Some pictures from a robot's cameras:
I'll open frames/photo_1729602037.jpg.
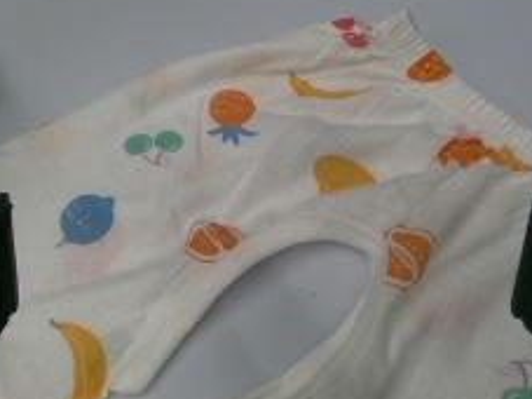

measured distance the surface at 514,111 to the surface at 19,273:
0.253 metres.
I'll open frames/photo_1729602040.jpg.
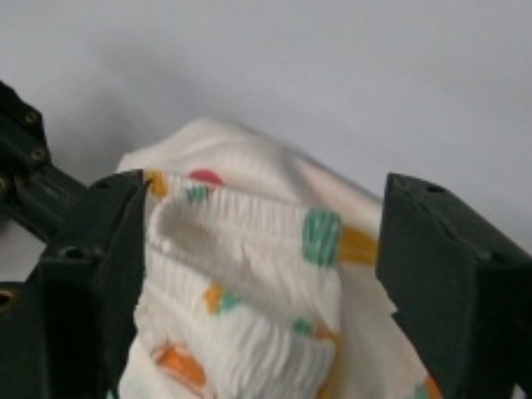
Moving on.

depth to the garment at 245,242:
0.169 metres.
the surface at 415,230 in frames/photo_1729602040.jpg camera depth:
0.092 metres.
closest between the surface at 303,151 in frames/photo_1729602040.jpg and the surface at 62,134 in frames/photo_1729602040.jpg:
The surface at 303,151 in frames/photo_1729602040.jpg.
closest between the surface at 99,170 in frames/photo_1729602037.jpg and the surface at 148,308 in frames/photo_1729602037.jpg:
The surface at 148,308 in frames/photo_1729602037.jpg.
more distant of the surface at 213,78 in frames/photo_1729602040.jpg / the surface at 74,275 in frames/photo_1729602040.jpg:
The surface at 213,78 in frames/photo_1729602040.jpg.
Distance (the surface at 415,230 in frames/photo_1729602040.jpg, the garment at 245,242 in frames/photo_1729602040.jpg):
0.084 metres.
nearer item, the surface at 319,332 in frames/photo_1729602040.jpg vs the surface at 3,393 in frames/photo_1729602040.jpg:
The surface at 3,393 in frames/photo_1729602040.jpg.
